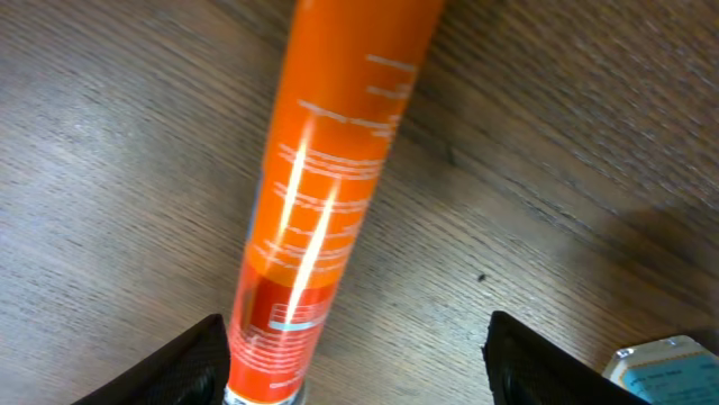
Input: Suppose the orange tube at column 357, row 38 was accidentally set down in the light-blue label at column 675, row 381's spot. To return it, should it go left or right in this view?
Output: left
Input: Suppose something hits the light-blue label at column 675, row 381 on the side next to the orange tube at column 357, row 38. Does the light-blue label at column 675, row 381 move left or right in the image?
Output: right
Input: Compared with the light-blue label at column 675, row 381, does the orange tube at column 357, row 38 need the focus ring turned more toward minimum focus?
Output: yes
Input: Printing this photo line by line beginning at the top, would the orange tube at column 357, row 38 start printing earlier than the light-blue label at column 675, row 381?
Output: yes
